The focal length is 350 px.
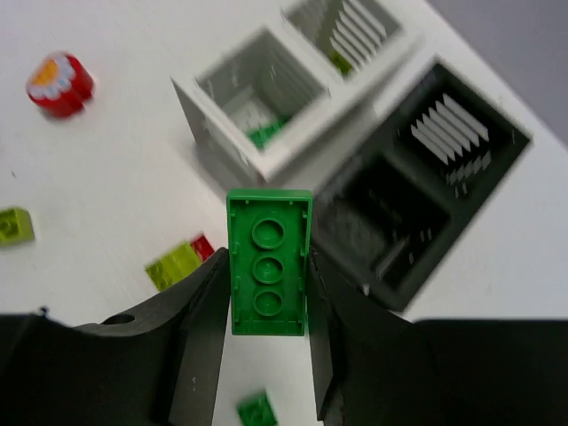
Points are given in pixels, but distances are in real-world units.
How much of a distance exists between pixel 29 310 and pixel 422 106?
0.417 metres

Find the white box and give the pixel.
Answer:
(217, 146)

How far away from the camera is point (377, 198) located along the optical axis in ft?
1.075

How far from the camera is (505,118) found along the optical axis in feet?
0.940

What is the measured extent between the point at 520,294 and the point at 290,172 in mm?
301

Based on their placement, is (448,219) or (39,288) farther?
(39,288)

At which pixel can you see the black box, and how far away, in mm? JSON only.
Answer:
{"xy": [466, 217], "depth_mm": 267}

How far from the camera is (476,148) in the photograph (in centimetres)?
32.1

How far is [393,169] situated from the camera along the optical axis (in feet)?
0.895

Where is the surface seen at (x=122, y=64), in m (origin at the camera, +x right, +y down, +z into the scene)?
(-0.187, -0.178, 0.398)

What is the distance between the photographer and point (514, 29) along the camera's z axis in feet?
1.289

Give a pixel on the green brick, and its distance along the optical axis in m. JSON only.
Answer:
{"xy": [268, 262], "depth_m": 0.142}

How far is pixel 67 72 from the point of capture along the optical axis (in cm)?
35.6

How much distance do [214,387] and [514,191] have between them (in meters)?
0.442

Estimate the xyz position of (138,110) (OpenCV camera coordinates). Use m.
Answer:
(-0.165, -0.122, 0.391)

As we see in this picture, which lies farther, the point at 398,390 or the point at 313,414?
the point at 313,414

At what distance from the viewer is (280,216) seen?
13.7cm

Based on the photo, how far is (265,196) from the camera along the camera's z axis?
0.131 meters

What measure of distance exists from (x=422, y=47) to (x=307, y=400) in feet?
1.452

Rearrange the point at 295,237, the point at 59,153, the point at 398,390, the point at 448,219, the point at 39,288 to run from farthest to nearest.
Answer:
the point at 59,153 > the point at 39,288 > the point at 448,219 > the point at 295,237 > the point at 398,390
